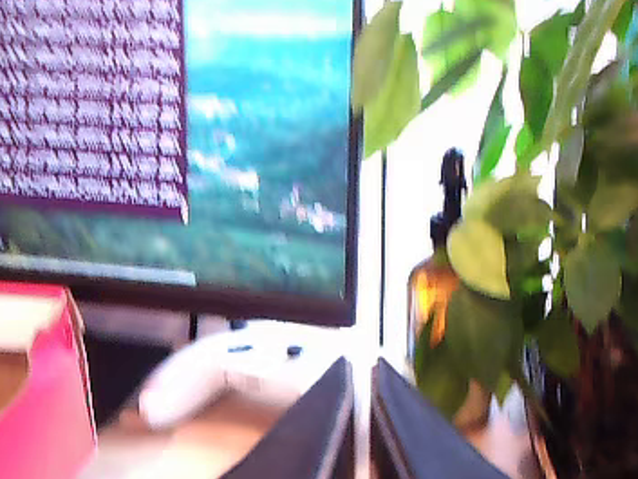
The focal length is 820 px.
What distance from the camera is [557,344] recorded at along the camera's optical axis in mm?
461

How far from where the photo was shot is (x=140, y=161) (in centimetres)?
48.4

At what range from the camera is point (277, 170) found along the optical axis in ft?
1.517

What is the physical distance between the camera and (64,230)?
0.509 meters

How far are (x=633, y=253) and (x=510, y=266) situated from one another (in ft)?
0.215

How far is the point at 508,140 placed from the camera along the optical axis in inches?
20.45

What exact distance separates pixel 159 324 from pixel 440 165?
28.4cm

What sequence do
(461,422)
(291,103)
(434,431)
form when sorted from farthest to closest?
(461,422), (291,103), (434,431)

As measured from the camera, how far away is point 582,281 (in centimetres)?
39.5

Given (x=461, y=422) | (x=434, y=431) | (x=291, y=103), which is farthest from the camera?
(x=461, y=422)

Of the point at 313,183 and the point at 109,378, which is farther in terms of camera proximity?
the point at 109,378

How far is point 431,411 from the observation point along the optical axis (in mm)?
110

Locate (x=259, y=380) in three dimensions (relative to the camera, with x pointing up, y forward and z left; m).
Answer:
(-0.096, 0.567, 0.041)

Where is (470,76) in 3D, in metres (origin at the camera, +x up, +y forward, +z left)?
(0.103, 0.511, -0.096)

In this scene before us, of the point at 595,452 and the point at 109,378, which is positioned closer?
the point at 595,452

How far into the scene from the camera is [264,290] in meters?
0.484

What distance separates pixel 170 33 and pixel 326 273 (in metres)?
0.161

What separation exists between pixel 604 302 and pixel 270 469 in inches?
12.95

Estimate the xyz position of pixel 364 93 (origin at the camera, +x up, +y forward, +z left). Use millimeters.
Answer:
(79, 439, -24)

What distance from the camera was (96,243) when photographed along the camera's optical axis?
505 millimetres

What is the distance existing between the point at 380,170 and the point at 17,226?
228mm

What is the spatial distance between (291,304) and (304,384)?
3.36 inches
